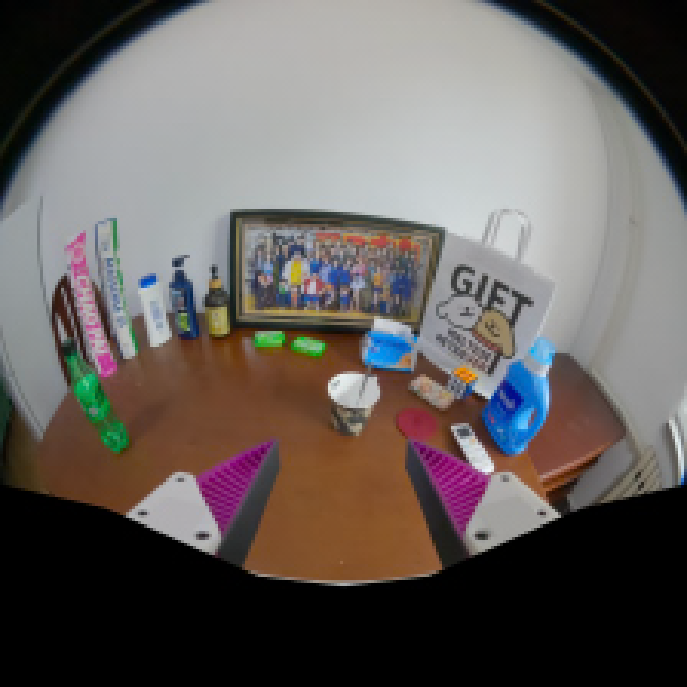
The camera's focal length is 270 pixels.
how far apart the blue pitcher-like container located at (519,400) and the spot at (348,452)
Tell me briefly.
Just about 35.5 cm.
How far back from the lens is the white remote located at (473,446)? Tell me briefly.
The depth is 47.3 cm.
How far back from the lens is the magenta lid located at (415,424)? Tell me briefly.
About 53.4 cm.
